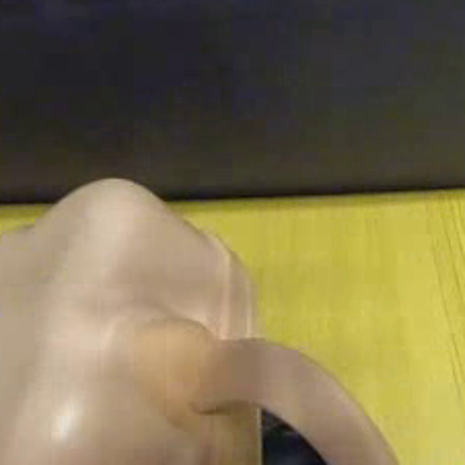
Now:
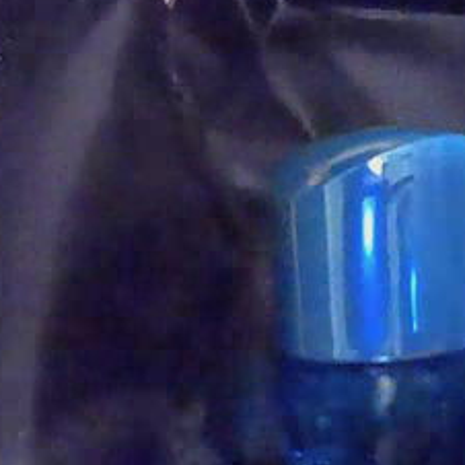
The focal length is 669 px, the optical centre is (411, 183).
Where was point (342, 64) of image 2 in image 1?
hidden
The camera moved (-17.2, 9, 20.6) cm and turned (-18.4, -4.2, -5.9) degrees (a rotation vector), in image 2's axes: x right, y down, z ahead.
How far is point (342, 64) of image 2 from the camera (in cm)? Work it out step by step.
Match in image 1: hidden, so can't triangulate
Depth ≈ 20.0 cm
